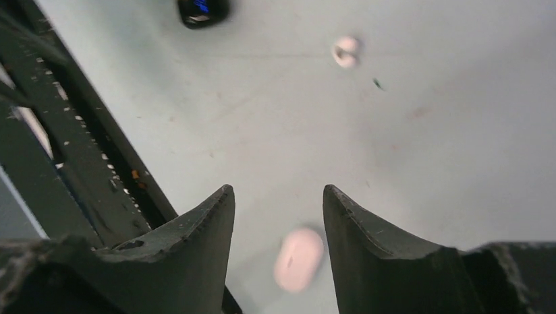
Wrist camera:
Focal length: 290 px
Operator: Range to the spot at pixel [35, 112]?
A) 9.9 cm
B) 62.1 cm
C) 18.3 cm
D) 33.7 cm
Robot: D)
Operator: By what amount is the spot at pixel [513, 238] deeper than the spot at pixel [138, 256]?
A) 6.3 cm
B) 21.0 cm
C) 3.5 cm
D) 11.5 cm
Robot: B)
Operator: Camera distance of the spot at pixel [351, 279]?
A) 2.9 cm
B) 15.8 cm
C) 5.1 cm
D) 9.0 cm
Robot: D)
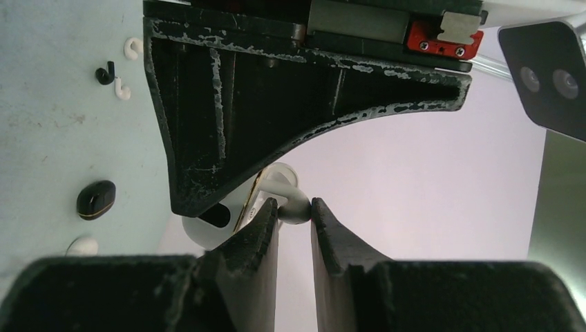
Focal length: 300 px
Operator: Range to the spot at pixel [449, 180]?
A) 80.4 cm
B) 119.1 cm
Robot: A)
Operator: By what amount is the spot at pixel [276, 303] deeper than the spot at pixel [528, 279]?
A) 68.9 cm
B) 108.3 cm
Robot: A)
Operator: Camera distance of the spot at pixel [461, 126]?
A) 45.9 cm
B) 83.2 cm
Robot: B)
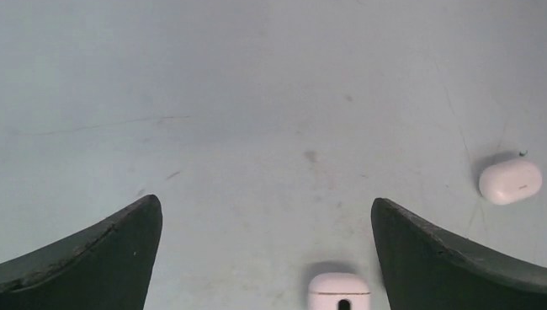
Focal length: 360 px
Operator: Range to the spot at pixel [39, 168]?
A) 28.7 cm
B) 47.4 cm
Robot: A)
Operator: Camera distance of the spot at pixel [2, 27]?
A) 55.6 cm
B) 30.2 cm
Robot: B)
